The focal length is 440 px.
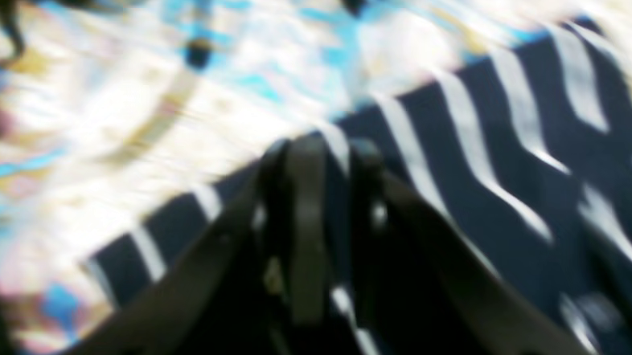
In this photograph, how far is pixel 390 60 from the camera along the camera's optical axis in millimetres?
216

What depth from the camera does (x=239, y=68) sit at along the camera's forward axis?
0.208m

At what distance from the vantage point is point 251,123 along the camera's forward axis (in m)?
0.208

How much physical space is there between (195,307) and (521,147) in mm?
176

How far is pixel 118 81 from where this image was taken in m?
0.202

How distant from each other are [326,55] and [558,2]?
126 millimetres

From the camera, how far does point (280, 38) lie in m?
0.211

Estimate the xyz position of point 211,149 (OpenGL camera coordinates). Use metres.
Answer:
(-0.048, 0.013, -0.206)

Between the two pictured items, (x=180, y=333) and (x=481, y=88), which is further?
(x=481, y=88)

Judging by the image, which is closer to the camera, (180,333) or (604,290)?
(180,333)

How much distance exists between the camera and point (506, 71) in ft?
0.684

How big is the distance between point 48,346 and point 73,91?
11.3 cm

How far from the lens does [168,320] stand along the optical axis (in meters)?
0.065

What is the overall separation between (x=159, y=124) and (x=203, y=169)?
0.092 feet

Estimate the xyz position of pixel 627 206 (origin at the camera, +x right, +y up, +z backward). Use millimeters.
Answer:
(146, -14, -200)

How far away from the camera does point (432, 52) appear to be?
0.716 ft

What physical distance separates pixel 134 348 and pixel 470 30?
0.215 meters

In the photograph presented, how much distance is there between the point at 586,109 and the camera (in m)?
0.205

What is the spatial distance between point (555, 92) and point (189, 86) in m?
0.170

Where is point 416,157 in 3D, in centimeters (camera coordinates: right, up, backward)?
(4.5, 0.9, -19.5)

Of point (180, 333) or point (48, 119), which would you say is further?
point (48, 119)
